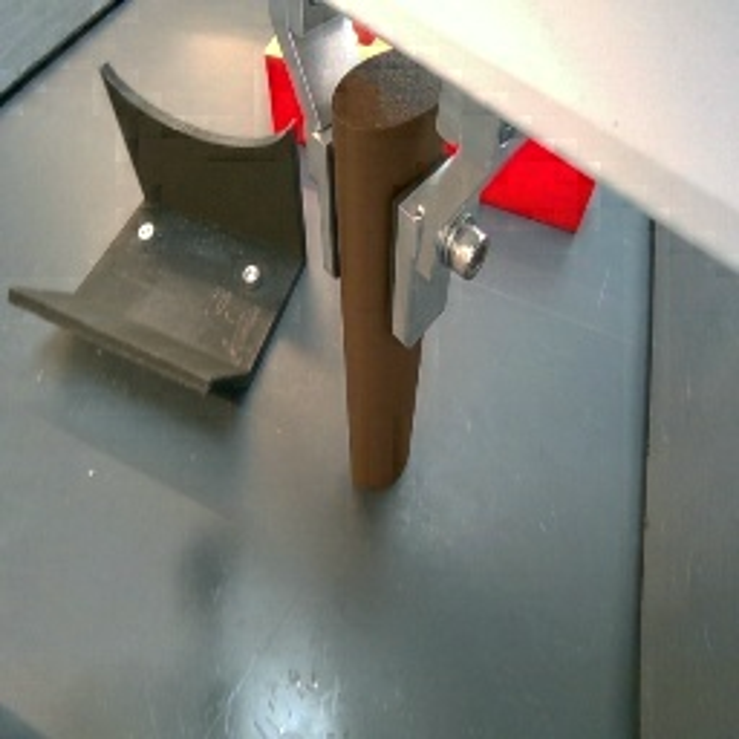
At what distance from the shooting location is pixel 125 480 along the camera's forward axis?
0.738 feet

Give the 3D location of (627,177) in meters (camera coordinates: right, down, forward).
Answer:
(0.039, -0.021, 0.065)

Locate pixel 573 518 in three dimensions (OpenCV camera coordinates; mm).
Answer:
(104, 55, 220)

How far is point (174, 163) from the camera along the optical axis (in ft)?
0.890

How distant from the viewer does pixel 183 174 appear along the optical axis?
0.273 meters

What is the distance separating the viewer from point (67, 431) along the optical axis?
23.6 cm

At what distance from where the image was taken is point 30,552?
0.684 feet

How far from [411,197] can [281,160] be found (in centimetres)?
14.1

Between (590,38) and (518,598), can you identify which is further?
(518,598)

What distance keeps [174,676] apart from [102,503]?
0.075m

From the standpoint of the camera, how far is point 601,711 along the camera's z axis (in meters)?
0.185

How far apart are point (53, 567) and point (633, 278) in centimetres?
34.6

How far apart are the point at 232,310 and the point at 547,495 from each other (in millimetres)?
188

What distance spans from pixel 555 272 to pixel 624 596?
5.93 inches

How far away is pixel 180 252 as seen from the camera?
0.925ft

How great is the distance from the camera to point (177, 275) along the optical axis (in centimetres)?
27.4

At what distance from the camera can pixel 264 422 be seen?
0.788 feet

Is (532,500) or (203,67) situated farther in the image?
(203,67)

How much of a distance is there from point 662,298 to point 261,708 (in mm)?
272

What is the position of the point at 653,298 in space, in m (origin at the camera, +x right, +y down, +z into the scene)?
(0.178, -0.032, 0.271)

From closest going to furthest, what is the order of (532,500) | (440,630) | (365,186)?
(365,186), (440,630), (532,500)

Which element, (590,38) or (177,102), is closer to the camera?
(590,38)

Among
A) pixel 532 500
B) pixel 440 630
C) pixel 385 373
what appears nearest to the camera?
pixel 385 373
